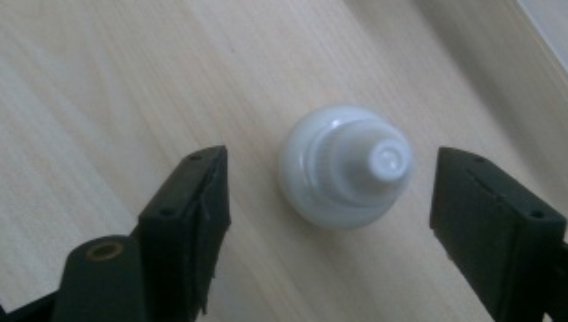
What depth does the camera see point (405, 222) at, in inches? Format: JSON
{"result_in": 5.7}
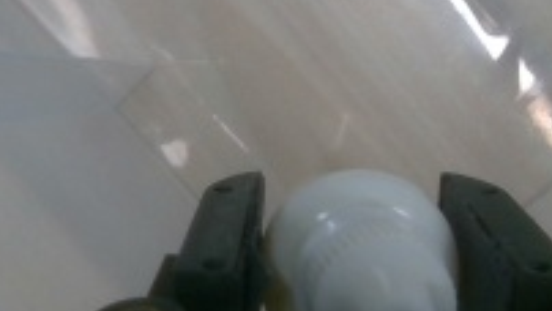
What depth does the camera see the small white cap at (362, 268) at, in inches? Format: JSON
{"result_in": 2.9}
